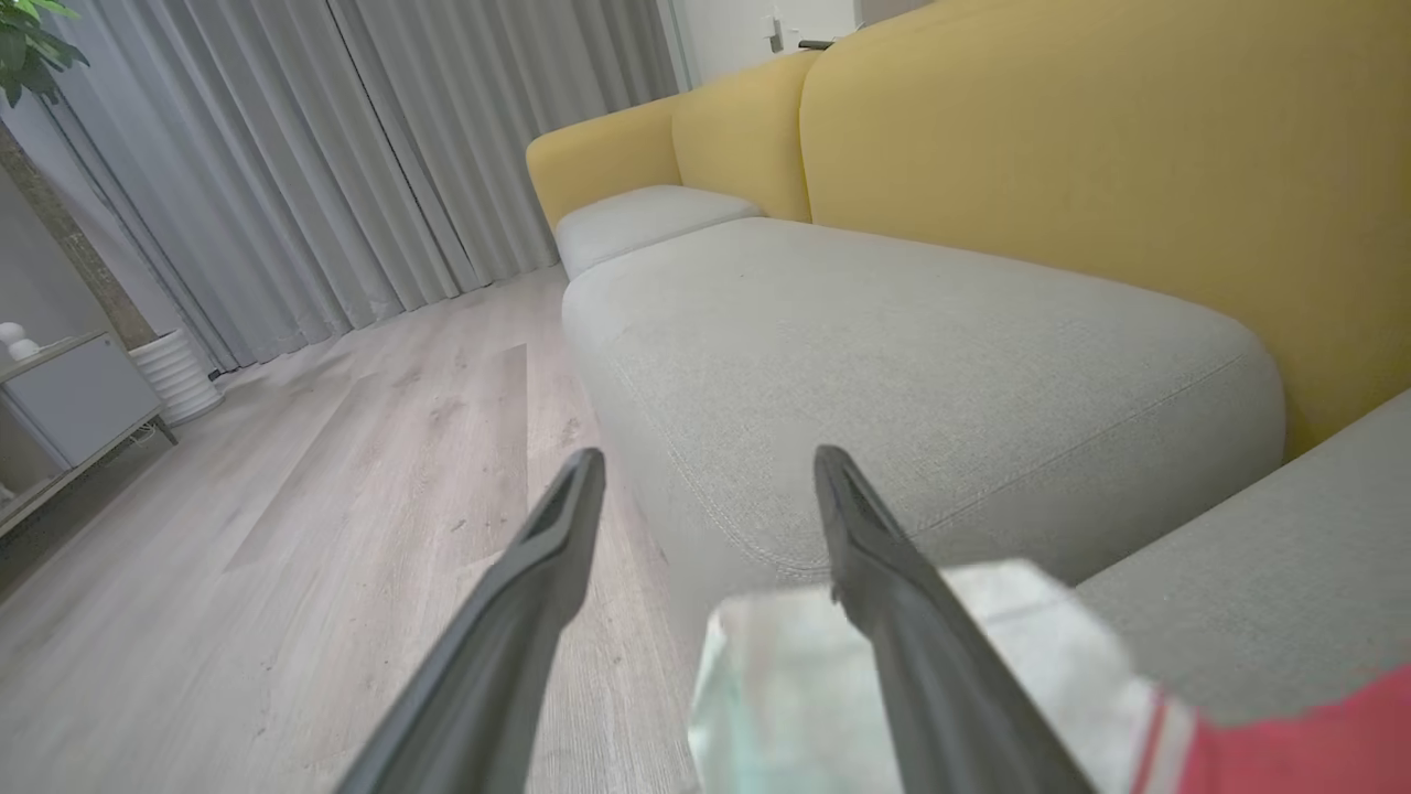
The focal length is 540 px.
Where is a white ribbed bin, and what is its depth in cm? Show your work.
Pixel: (163, 356)
Edges: (157, 339), (196, 414)
Size in the image = √((196 − 157)² + (414 − 339)²) = 85 px
True size ≈ 33.9 cm
Depth = focal length × true size ÷ size in the image = 540 × 33.9 ÷ 85 = 215.4 cm
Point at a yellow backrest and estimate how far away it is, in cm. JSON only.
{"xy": [1149, 145], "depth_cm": 55.6}
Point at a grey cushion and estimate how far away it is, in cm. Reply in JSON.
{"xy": [1257, 608], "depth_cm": 23.3}
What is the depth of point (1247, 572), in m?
0.249
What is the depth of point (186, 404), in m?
2.226
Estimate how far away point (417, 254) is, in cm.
295.5
